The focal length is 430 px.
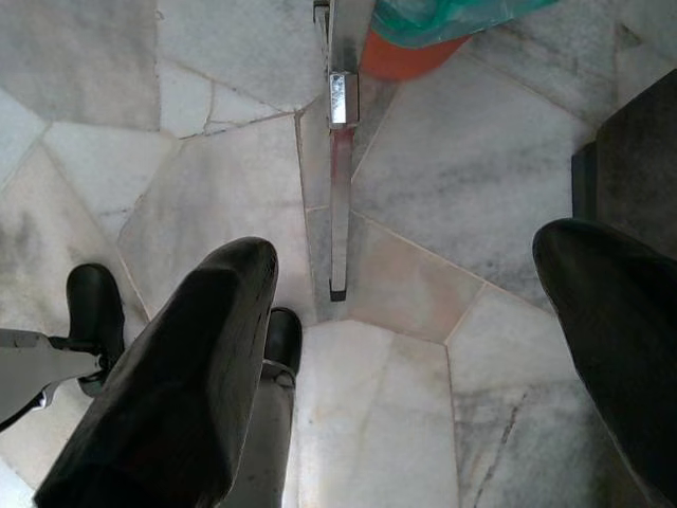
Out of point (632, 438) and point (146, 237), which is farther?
point (146, 237)

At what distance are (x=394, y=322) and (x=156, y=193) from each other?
398 millimetres

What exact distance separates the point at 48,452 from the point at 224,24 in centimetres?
67.3

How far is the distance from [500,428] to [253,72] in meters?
0.65

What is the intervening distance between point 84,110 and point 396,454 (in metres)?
0.69

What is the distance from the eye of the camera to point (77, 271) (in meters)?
0.61

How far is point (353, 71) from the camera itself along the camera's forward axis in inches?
11.05

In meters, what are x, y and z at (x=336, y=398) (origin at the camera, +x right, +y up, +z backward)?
(-0.002, -0.222, -0.643)

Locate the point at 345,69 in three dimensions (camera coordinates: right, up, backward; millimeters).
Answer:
(5, 117, -277)

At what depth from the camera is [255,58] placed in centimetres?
61.9

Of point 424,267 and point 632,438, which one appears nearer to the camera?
point 632,438

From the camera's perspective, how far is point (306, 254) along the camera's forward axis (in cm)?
63.3

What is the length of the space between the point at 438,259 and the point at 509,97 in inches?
10.42

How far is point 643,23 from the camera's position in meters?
0.65

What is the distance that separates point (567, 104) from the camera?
2.114 feet

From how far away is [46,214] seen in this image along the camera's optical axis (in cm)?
61.9

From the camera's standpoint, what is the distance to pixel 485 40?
63.5cm

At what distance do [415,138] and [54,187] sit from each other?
53.0 centimetres

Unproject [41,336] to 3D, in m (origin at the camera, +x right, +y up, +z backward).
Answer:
(-0.334, -0.097, -0.482)

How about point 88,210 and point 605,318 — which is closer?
point 605,318

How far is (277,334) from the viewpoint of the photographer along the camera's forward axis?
0.60 metres
